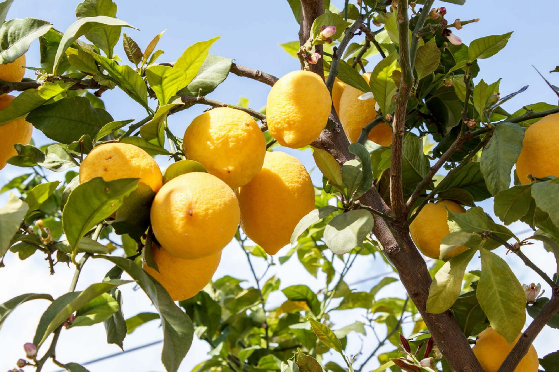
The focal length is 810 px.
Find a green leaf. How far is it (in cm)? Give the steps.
Position in the image: (501, 296)
Edges: (487, 250), (513, 339)
Size in pixels = sqrt((513 - 487)**2 + (339 - 250)**2) = 93 px
Actual size ~ 7.7 cm
Distance from the camera = focal length * actual size / size in pixels = 810 * 7.7 / 93 = 67.1 cm
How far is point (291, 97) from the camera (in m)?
0.680
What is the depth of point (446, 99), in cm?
82.1
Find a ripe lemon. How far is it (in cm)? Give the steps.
Position in the image: (275, 201)
Edges: (261, 246), (290, 155)
Size in pixels = sqrt((290 - 261)**2 + (246 - 155)**2) = 96 px
Actual size ~ 8.7 cm
Distance from the camera = focal length * actual size / size in pixels = 810 * 8.7 / 96 = 73.4 cm
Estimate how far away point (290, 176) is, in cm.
74.6
